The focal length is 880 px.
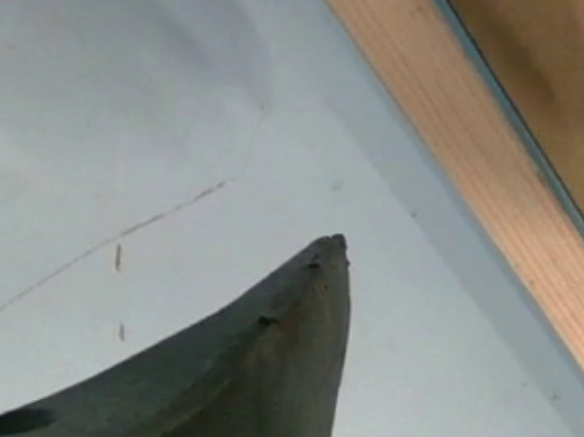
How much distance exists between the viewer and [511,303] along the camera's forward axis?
187 mm

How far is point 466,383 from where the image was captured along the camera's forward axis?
20.0 cm

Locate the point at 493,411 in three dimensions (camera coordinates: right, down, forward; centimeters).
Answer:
(4.7, 4.5, 20.4)

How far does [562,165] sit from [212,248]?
0.242 feet

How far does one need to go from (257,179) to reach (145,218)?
2.4cm

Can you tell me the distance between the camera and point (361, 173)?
175mm

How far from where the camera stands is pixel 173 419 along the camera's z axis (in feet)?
0.26

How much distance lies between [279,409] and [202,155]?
0.09 m

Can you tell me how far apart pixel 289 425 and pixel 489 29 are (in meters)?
0.08

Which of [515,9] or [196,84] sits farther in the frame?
[196,84]

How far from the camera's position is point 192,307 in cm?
19.8

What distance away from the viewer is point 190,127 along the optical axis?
0.17 meters

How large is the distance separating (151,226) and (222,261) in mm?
16

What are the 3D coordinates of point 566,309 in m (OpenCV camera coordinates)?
(0.053, 0.018, 0.165)

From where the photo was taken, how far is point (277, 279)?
0.411ft

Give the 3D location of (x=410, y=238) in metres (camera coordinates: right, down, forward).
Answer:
(0.025, 0.004, 0.182)

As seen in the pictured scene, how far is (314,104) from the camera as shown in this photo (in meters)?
0.17

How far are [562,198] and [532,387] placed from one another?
0.198ft

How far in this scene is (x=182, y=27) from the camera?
0.16 m
